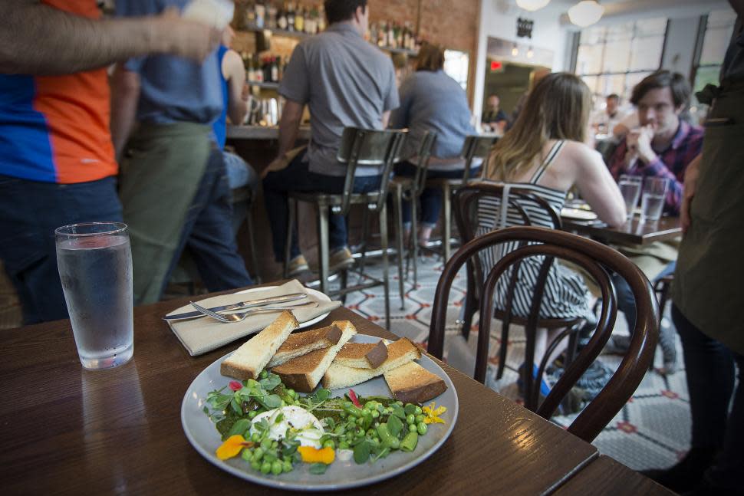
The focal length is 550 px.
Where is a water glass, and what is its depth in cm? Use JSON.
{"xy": [97, 290], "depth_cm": 56.2}
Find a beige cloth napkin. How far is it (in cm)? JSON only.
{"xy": [229, 333], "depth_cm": 62.5}
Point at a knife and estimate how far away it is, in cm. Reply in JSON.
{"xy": [241, 305], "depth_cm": 69.6}
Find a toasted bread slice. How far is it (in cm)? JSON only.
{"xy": [363, 375], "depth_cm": 54.1}
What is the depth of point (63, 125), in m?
0.919
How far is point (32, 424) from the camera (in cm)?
48.3
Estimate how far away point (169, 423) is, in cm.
48.7
